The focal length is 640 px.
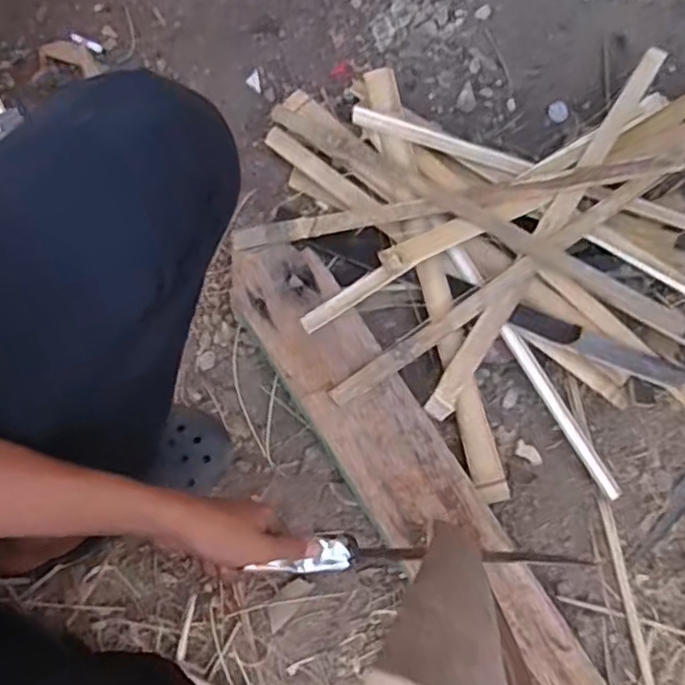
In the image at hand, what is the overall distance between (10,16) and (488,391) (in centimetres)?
78.8

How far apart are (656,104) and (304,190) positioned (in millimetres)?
446

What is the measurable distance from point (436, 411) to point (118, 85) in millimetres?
449

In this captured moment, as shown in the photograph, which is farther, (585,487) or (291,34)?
(291,34)

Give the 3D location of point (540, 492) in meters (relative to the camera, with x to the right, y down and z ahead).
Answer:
(0.229, 0.177, 0.751)

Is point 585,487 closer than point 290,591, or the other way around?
point 290,591

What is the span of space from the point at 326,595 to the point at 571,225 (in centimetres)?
50.2

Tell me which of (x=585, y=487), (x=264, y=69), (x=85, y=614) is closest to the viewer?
(x=85, y=614)

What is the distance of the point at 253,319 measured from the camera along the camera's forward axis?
0.721 m

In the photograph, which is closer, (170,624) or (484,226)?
(170,624)

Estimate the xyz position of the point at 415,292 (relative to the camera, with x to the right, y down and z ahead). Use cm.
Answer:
(8.5, -5.7, 78.5)

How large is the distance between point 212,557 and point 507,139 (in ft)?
2.151

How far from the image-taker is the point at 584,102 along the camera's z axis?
2.918ft

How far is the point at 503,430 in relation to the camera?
77.2cm

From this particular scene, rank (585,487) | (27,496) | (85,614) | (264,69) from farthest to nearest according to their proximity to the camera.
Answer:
(264,69)
(585,487)
(85,614)
(27,496)

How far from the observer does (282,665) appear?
0.672 m

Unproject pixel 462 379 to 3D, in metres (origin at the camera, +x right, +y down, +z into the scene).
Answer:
(0.131, 0.043, 0.716)

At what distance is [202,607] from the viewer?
2.237 ft

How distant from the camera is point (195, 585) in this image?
0.691 m

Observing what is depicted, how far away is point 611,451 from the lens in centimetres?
77.1

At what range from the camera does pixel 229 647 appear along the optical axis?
0.671 m

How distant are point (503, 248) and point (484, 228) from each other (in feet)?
0.113

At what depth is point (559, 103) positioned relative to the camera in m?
0.889
